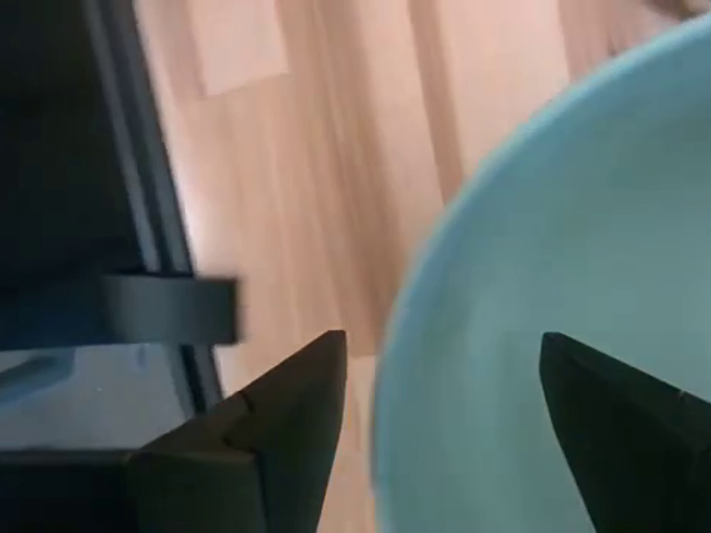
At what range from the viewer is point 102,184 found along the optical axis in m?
0.189

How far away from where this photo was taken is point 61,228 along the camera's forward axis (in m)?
0.199

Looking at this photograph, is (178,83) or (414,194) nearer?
(414,194)

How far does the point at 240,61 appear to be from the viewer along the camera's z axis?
0.164 meters

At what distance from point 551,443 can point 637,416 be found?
0.083 meters

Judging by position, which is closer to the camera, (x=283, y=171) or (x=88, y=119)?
(x=283, y=171)

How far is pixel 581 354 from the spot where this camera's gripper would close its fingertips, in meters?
0.030

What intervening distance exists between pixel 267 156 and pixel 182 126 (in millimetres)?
35

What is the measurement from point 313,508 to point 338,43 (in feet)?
0.432

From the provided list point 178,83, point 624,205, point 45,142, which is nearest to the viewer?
point 624,205

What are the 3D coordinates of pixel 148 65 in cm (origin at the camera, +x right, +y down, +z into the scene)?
(-7.3, -7.1, 17.7)

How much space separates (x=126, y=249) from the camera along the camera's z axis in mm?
189

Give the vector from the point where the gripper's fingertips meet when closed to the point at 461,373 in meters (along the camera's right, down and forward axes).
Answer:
(0.010, 0.012, 0.029)

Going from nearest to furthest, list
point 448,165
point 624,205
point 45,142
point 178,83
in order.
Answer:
point 624,205, point 448,165, point 178,83, point 45,142

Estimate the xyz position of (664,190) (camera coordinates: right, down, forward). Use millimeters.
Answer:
(82, -20, 120)

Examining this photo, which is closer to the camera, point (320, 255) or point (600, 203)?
point (600, 203)

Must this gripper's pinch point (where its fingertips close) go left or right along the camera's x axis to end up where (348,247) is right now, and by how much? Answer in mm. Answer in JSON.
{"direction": "left", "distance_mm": 22}

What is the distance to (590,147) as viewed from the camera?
117mm

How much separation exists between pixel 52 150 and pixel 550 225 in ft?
0.608

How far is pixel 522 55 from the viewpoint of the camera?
0.439 ft

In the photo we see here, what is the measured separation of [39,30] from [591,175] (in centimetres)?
20.3

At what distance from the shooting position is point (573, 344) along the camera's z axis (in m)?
0.093

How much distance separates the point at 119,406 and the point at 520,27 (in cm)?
20.2

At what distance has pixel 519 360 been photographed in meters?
0.138

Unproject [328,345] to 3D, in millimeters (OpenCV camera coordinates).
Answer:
(-5, 16, 97)

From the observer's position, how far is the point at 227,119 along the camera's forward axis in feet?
0.554

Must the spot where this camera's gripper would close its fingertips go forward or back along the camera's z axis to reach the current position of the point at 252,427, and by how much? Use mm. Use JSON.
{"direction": "back", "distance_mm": 43}
